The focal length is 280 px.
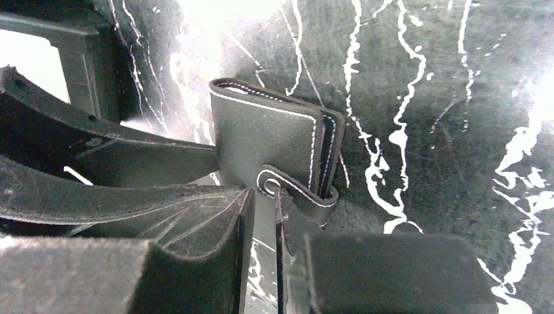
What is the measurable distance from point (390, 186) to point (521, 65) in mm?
66

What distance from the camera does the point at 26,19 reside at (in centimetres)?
18.0

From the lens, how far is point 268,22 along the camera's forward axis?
13.4 cm

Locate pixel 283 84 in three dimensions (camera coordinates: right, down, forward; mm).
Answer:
(3, -39, 145)

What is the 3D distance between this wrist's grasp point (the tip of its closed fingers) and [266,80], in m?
0.060

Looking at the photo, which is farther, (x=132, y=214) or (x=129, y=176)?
(x=129, y=176)

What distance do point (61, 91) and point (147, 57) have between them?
81 mm

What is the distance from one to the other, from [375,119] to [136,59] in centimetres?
18.8

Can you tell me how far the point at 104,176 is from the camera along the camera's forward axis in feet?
0.522

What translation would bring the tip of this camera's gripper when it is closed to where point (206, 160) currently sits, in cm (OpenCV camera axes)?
(-3.9, -1.7, 3.8)

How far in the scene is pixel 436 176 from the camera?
4.68 inches

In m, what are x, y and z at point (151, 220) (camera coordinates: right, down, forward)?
(-0.062, 0.030, 0.139)

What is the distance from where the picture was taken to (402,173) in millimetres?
127

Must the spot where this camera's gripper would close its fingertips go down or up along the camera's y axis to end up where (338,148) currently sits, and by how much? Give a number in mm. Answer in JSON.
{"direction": "up", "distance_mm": 23}

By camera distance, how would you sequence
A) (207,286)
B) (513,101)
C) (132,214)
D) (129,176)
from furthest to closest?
(129,176) → (132,214) → (513,101) → (207,286)

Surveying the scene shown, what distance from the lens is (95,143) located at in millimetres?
144

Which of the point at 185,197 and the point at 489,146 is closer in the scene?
the point at 489,146

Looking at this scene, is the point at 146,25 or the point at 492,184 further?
the point at 146,25

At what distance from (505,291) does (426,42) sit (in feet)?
0.365

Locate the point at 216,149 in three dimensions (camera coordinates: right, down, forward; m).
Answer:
(-0.040, -0.007, 0.185)

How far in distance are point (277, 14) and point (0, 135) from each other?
0.131 m

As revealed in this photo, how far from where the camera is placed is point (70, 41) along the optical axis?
0.608ft

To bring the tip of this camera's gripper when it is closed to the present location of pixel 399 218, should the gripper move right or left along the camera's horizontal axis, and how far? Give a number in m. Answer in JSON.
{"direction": "right", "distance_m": 0.068}

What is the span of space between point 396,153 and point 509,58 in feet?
0.167

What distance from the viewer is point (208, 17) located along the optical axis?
0.155 m

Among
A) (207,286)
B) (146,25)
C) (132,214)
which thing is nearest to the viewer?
(207,286)

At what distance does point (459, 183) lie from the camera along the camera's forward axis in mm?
114
